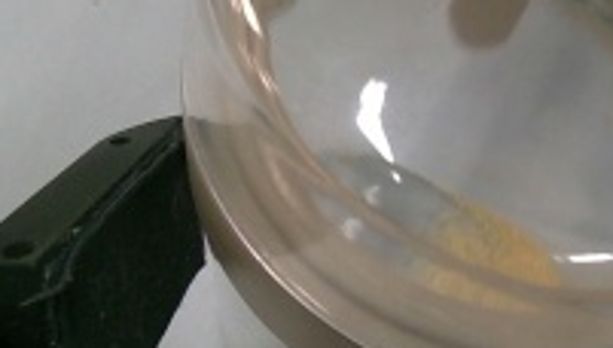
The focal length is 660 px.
1. Is pixel 108,270 nearer than 10 cm to the camera or not?
yep
2. What's the distance from my viewpoint to pixel 38,215? (in cm)
Looks like 7.6 cm.
3. From this vantage point, how far off is pixel 74,221? (in cm)
Estimated at 7.4 cm.
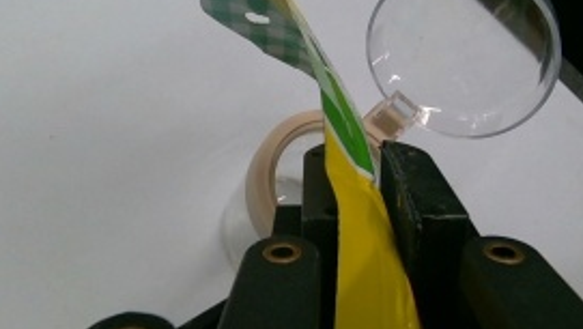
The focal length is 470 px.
4. Is the tape roll at 269,168 nearer than 30 cm to the camera or not?
yep
5. What's the distance from my viewpoint to pixel 304,87? (in cm)
Looks like 34.1 cm.
6. From this vantage point, how far off is pixel 396,250? (in cm)
Estimated at 8.6 cm.
